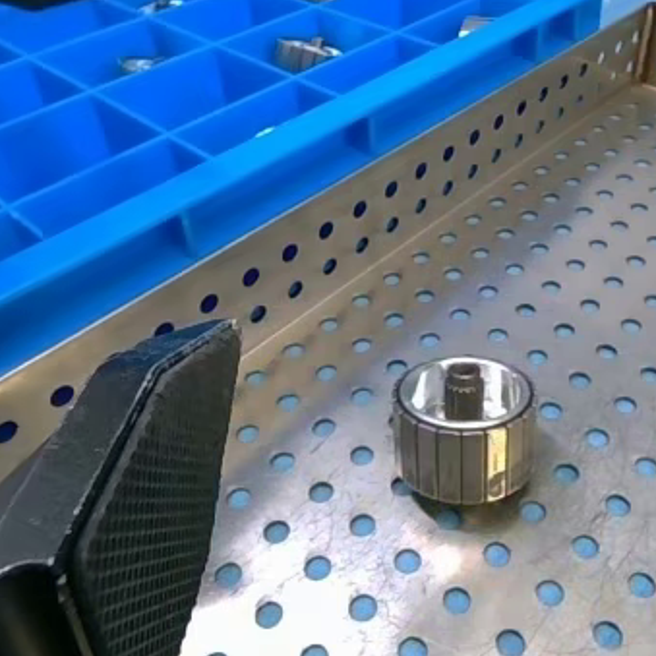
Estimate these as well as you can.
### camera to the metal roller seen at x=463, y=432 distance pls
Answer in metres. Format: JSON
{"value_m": 0.176}

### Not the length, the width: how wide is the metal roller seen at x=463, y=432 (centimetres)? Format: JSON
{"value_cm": 3.4}

